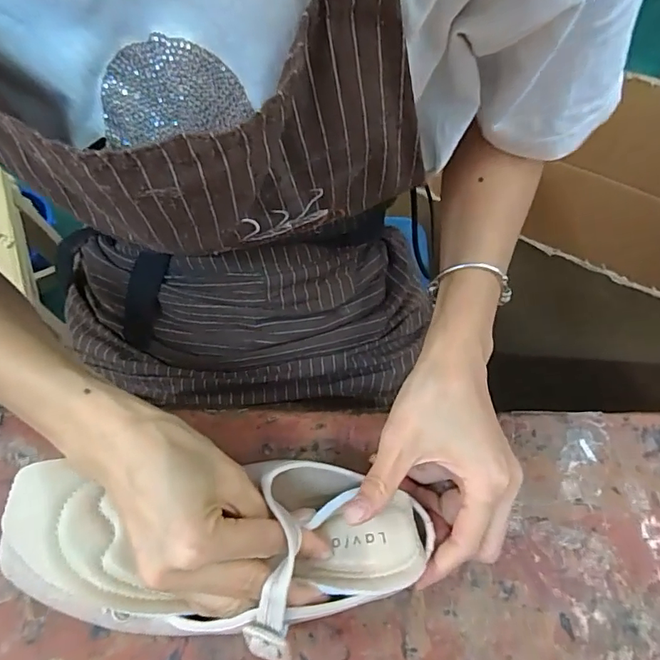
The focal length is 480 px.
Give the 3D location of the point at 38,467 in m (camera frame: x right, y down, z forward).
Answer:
(-0.168, 0.079, 0.272)

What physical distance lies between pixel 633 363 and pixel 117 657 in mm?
779

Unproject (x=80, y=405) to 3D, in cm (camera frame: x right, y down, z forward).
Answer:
(-13.2, 4.0, 25.0)

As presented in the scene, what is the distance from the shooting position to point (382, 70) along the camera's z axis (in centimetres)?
20.4

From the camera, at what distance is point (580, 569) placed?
0.943ft

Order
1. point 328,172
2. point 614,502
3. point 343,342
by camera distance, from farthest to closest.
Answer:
1. point 343,342
2. point 614,502
3. point 328,172

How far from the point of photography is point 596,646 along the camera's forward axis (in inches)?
10.54

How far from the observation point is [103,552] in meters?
0.259

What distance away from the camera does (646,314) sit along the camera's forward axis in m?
0.731

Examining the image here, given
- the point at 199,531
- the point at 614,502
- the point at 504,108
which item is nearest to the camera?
the point at 199,531

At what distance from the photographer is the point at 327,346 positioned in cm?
41.4

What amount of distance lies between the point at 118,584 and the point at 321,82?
270mm

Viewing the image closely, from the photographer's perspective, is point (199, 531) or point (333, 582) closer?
point (199, 531)

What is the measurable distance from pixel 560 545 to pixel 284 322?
249 mm

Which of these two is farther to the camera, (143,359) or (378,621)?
(143,359)

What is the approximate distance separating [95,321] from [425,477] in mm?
320

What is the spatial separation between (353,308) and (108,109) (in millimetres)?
250

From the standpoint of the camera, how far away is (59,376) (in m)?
0.256

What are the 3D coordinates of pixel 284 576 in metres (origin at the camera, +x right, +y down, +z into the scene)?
(-0.023, 0.124, 0.235)

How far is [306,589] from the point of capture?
10.03 inches

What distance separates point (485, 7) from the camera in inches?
7.78

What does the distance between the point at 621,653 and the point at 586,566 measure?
46 millimetres

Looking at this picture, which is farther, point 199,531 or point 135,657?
point 135,657
